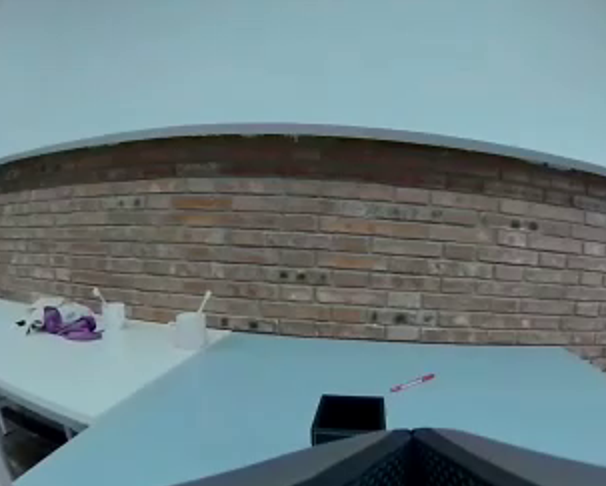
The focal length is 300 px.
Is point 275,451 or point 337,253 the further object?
point 337,253

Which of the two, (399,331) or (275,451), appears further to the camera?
(399,331)

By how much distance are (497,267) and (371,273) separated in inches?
15.44

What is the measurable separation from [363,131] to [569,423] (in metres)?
0.83

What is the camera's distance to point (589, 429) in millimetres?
312

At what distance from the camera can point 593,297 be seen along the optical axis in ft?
2.22

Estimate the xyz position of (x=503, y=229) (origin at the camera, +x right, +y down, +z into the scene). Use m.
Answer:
(0.593, -0.055, 0.774)

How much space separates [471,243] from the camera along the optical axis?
31.55 inches

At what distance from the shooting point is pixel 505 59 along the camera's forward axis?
658mm

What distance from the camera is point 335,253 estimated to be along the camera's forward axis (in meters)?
0.91

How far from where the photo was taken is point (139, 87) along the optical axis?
919 mm

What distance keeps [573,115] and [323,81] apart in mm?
713

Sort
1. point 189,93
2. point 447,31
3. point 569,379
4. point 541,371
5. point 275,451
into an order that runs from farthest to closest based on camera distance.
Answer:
point 189,93 → point 447,31 → point 541,371 → point 569,379 → point 275,451

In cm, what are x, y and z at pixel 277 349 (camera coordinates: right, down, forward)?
(-7.9, 28.8, 81.7)

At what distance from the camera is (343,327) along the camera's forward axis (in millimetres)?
900

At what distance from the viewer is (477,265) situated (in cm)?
79.5

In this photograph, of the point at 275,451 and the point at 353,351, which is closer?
the point at 275,451

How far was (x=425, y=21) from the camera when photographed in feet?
2.35

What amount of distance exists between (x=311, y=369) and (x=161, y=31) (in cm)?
112.1

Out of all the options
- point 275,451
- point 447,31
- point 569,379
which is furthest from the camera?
point 447,31

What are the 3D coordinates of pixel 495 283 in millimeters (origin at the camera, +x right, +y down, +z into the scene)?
(573, 116, 778)

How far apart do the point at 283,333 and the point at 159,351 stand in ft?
1.19

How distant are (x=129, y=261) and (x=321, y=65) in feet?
2.93
